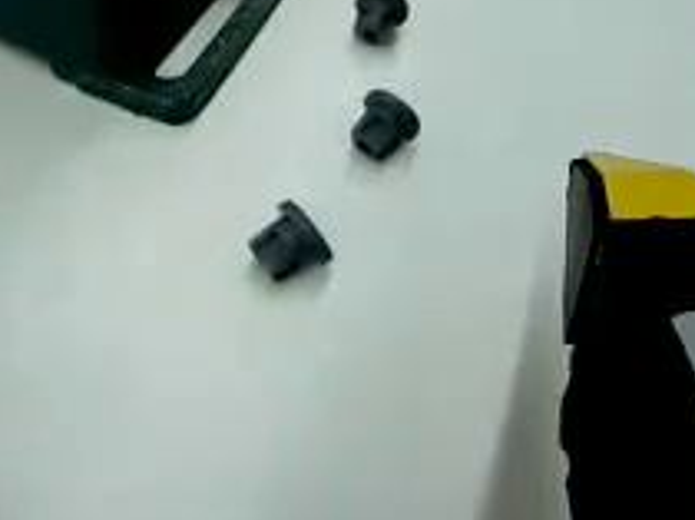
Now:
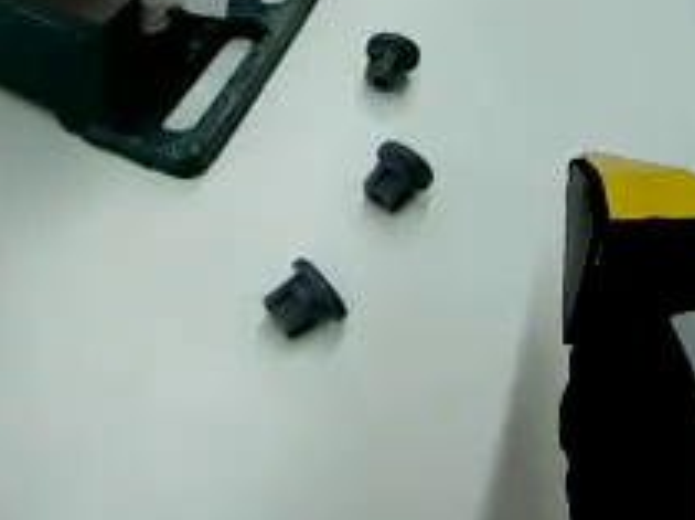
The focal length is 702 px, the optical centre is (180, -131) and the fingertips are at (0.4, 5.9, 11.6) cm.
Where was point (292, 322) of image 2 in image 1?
[278, 265]
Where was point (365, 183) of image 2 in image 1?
[353, 131]
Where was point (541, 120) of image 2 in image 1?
[530, 81]
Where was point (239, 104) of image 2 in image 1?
[230, 53]
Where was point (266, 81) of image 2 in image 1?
[257, 31]
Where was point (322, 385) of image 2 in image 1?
[311, 334]
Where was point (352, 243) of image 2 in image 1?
[339, 188]
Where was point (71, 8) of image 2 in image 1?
out of view
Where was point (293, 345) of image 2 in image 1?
[280, 289]
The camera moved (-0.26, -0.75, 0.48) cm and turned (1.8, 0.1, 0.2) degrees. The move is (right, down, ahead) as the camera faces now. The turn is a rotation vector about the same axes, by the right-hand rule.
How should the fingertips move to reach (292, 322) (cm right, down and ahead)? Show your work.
Match in image 1: (278, 265)
Lens distortion: too large to triangulate
Estimated depth ≈ 13.2 cm
Right of the camera ≈ 2.5 cm
Down from the camera ≈ 10.2 cm
From the fingertips = (right, down, depth) - fingertips = (2.5, 10.2, 13.2) - (0.4, 5.9, 11.6) = (2.1, 4.3, 1.6) cm
Would closing now pinch that exact spot? no
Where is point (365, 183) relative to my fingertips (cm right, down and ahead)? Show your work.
Match in image 1: (353, 131)
Lens distortion: too large to triangulate
Estimated depth ≈ 17.3 cm
Right of the camera ≈ 5.0 cm
Down from the camera ≈ 8.6 cm
From the fingertips = (right, down, depth) - fingertips = (5.0, 8.6, 17.3) - (0.4, 5.9, 11.6) = (4.6, 2.7, 5.7) cm
Would closing now pinch that exact spot? no
